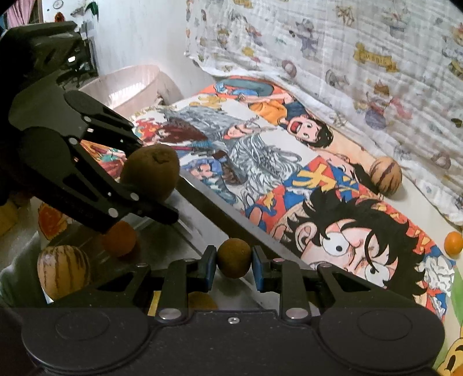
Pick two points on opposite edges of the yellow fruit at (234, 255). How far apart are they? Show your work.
Physical size ≈ 2.7 cm
Endpoints: (234, 238), (234, 278)
Size in pixels = 278 - 238 = 40 px
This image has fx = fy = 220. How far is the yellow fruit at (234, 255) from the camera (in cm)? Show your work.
Depth = focal length · physical size / size in pixels = 220 · 2.7 / 40 = 14.8 cm
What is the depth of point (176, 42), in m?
0.616
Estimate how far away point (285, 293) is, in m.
0.068
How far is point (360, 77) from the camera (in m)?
0.250
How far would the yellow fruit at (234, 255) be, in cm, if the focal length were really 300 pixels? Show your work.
Depth = focal length · physical size / size in pixels = 300 · 2.7 / 40 = 20.2 cm
